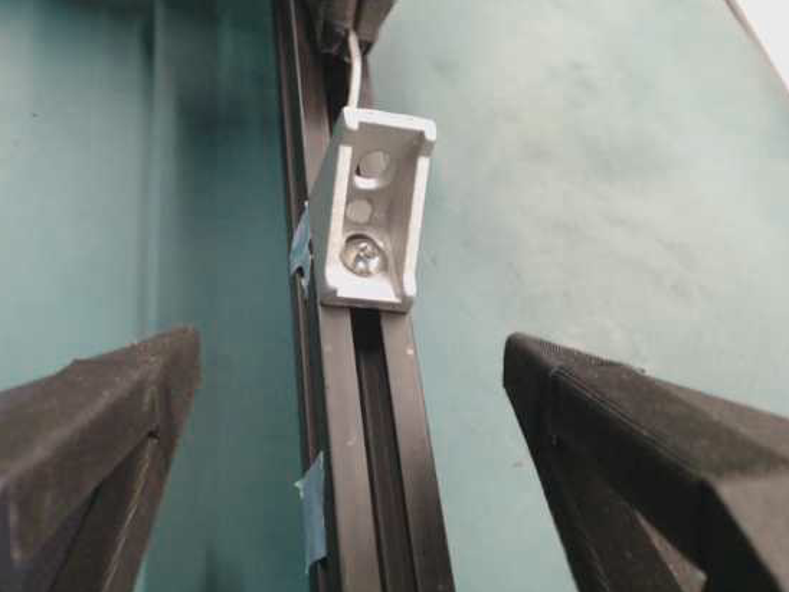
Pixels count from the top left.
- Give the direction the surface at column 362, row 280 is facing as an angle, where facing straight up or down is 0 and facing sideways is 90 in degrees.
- ~3°
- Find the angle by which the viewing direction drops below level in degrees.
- ~46°
